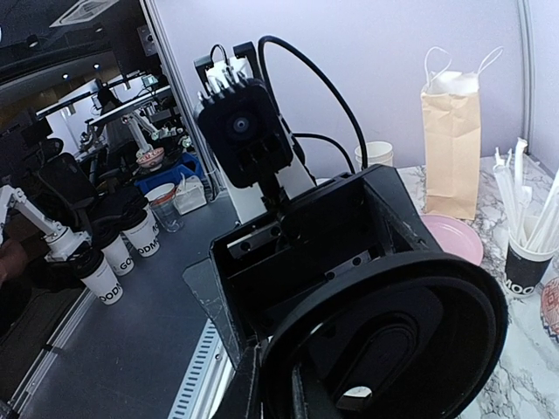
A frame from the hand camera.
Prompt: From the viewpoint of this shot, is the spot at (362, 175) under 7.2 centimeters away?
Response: no

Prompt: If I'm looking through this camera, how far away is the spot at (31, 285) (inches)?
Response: 32 inches

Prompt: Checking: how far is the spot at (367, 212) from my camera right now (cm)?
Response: 17 centimeters

